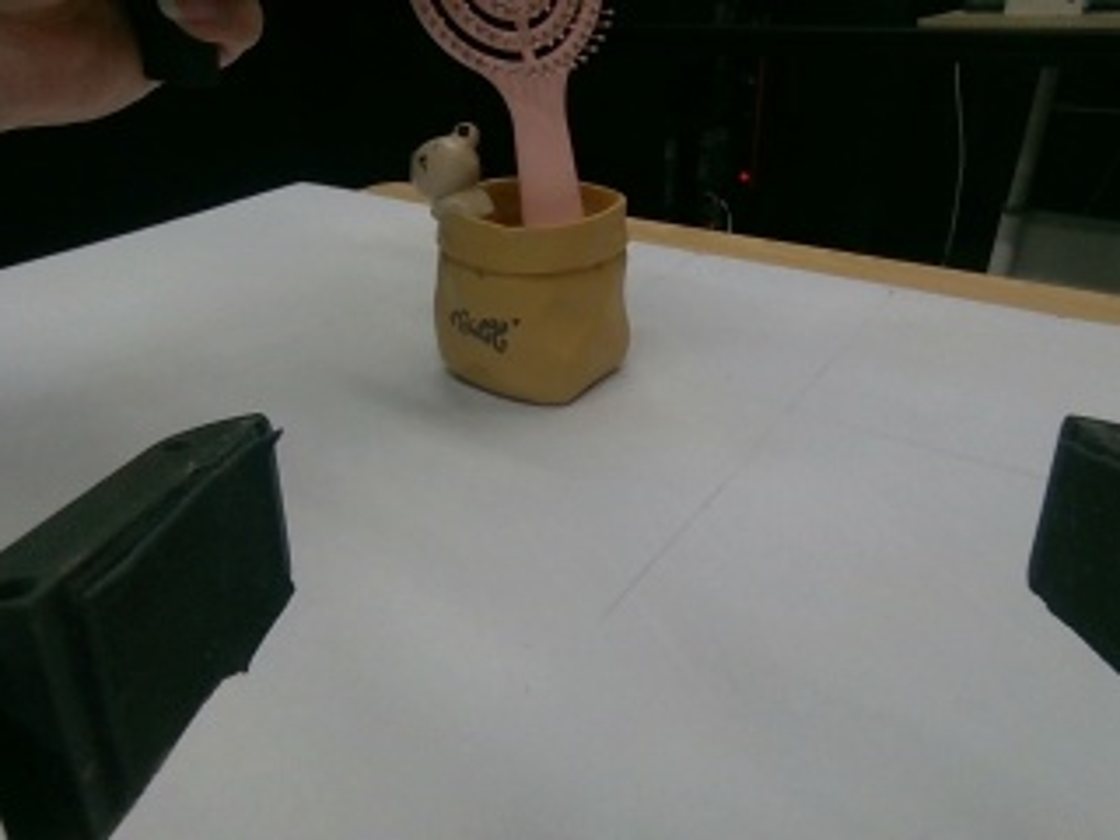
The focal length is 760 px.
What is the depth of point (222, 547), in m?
0.08
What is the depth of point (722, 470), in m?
0.27
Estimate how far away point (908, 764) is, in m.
0.17
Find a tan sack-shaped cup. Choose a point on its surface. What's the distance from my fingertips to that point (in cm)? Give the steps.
Where the fingertips would meet: pixel (653, 464), depth ≈ 11.2 cm
Tan sack-shaped cup: pixel (530, 285), depth ≈ 29.1 cm
Forward = object depth - fingertip depth = 29.1 - 11.2 = 17.9 cm
Right of the fingertips ≈ -3.3 cm
Down from the fingertips ≈ -5.8 cm
Distance = √(forward² + right² + down²) = √(17.9² + (-3.3)² + (-5.8)²) = 19.1 cm
